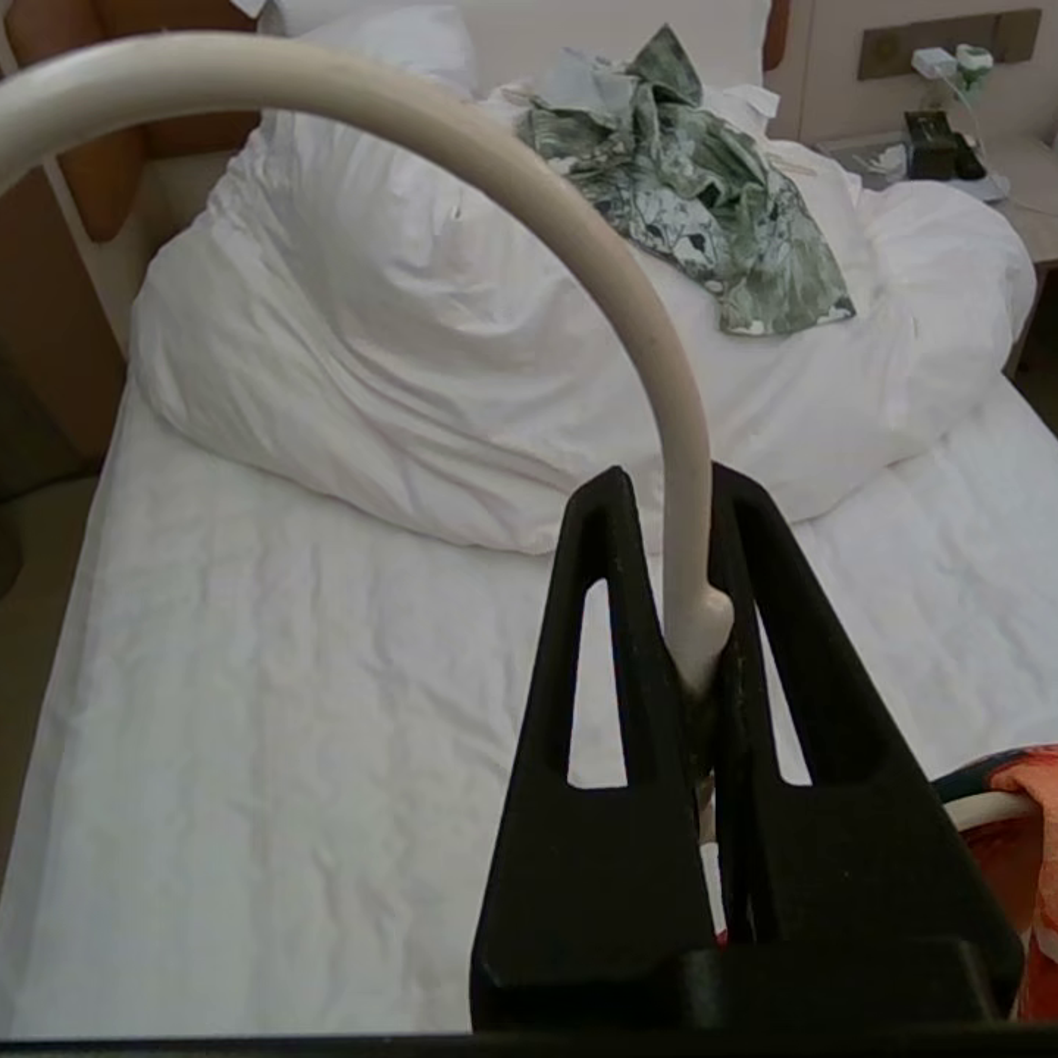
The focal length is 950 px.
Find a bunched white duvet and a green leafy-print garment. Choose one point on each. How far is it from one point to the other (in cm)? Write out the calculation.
Bunched white duvet: pixel (466, 368), depth ~ 99.9 cm
Green leafy-print garment: pixel (700, 191), depth ~ 95.8 cm
Difference across the image ~ 29.6 cm
Depth difference = 99.9 - 95.8 = 4.1 cm
Distance = sqrt(difference across the image**2 + depth difference**2) = sqrt(29.6**2 + 4.1**2) = 29.9 cm
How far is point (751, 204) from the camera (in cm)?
97.2
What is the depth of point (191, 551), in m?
1.111
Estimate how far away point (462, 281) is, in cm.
93.6
